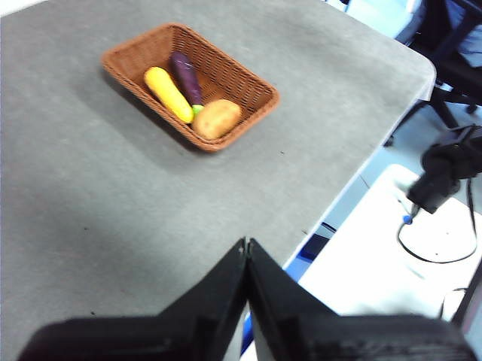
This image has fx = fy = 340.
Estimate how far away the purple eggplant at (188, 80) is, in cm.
64.4
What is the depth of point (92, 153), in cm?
56.6
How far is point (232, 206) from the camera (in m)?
0.548
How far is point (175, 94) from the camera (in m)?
0.599
